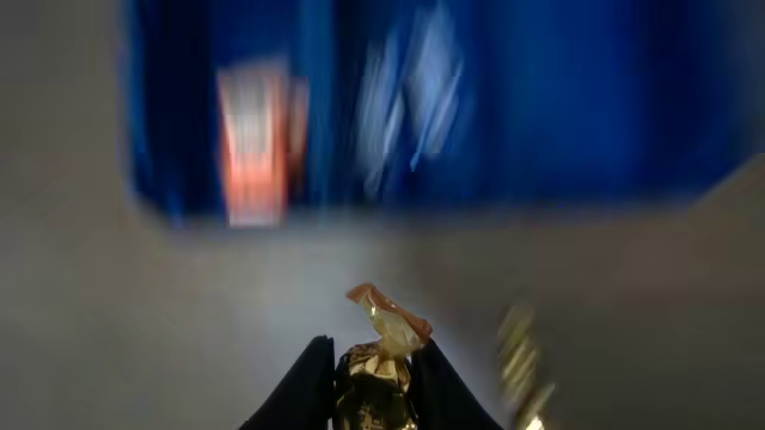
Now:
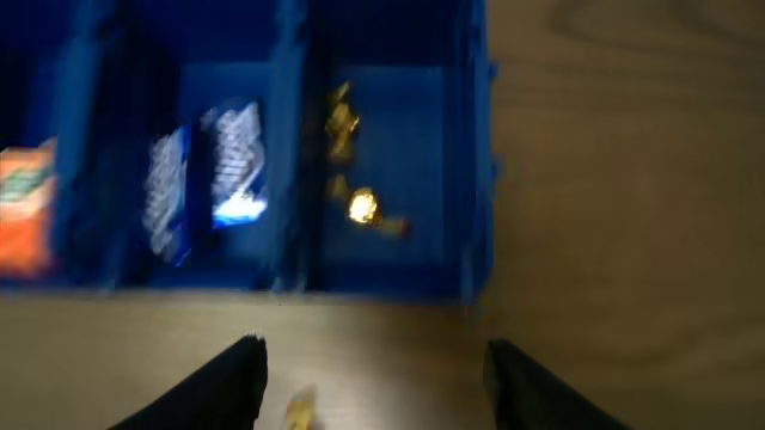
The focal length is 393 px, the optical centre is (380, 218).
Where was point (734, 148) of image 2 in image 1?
out of view
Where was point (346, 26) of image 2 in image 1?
out of view
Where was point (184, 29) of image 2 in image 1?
out of view
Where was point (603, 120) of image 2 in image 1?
out of view
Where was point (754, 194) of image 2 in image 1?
out of view
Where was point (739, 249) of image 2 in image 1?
out of view
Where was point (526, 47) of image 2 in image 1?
out of view
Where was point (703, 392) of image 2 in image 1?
out of view
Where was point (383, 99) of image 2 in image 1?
out of view
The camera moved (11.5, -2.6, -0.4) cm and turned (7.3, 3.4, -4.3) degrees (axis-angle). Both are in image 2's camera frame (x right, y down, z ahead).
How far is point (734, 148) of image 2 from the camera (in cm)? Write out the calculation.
Match in image 1: out of view, so can't triangulate
Estimated depth: about 28.2 cm
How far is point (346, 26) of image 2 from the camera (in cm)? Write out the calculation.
Match in image 1: out of view, so can't triangulate
Estimated depth: about 23.6 cm
